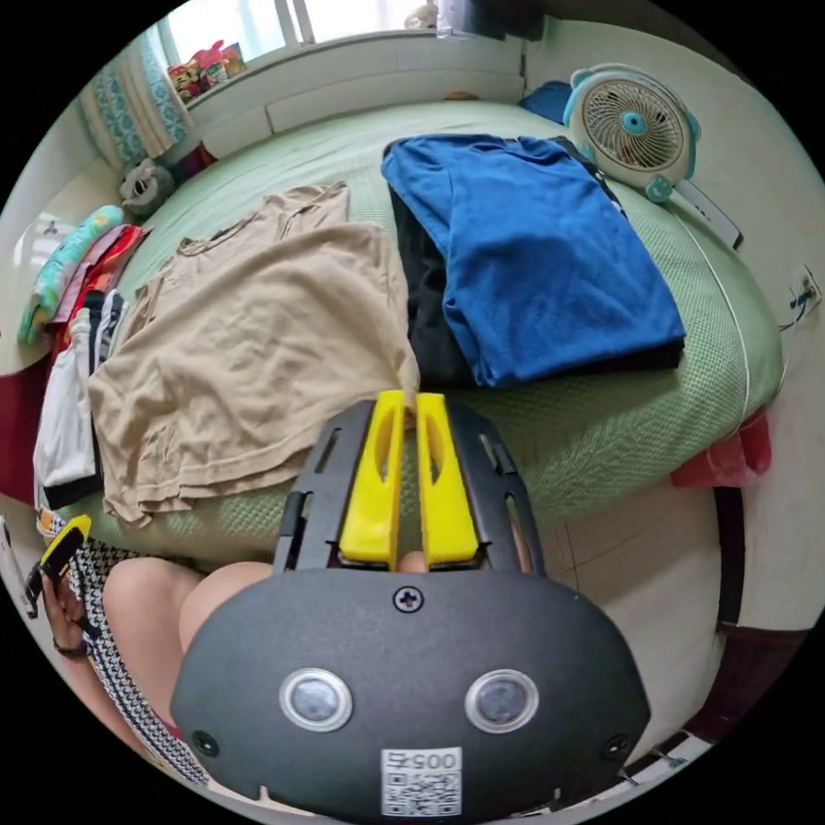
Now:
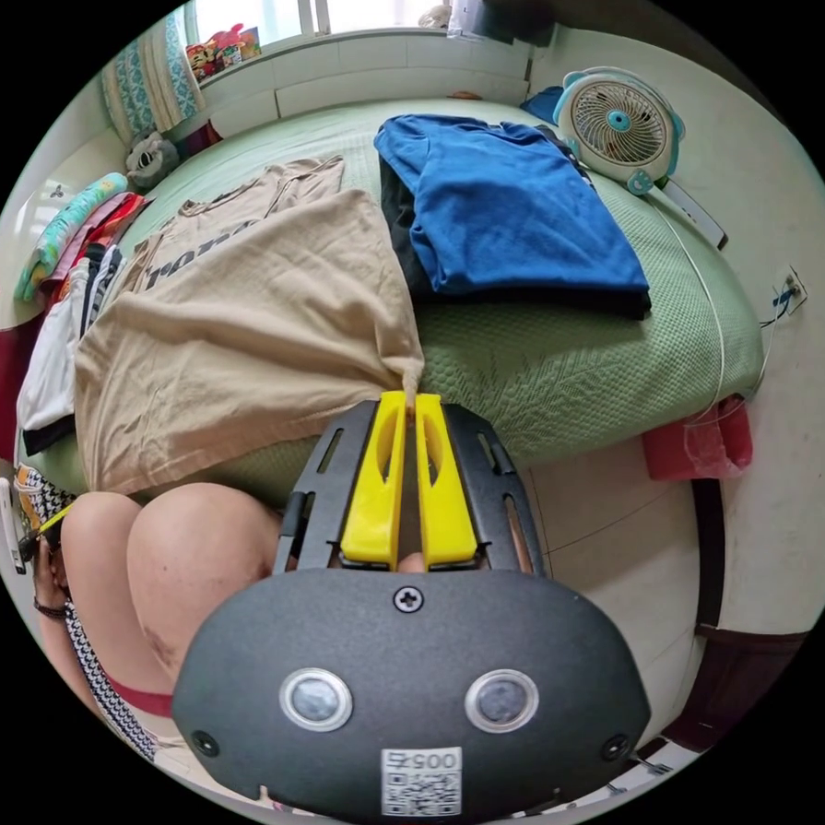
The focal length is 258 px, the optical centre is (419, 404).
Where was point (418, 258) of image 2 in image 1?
[455, 339]
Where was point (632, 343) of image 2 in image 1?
[667, 394]
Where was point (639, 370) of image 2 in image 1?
[672, 421]
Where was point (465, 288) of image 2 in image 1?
[513, 383]
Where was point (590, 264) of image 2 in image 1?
[632, 323]
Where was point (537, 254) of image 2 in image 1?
[583, 324]
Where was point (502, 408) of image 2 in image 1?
[543, 485]
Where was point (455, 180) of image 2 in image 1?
[491, 238]
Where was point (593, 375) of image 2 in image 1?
[629, 438]
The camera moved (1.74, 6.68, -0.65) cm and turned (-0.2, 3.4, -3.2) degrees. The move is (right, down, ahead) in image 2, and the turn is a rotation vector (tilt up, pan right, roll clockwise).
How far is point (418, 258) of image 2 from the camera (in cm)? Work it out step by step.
Same point in image 1: (455, 339)
Lens distortion: too large to triangulate
Depth ≈ 18.0 cm
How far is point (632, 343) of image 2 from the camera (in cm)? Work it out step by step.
Same point in image 1: (667, 394)
Lens distortion: too large to triangulate
Depth ≈ 21.2 cm
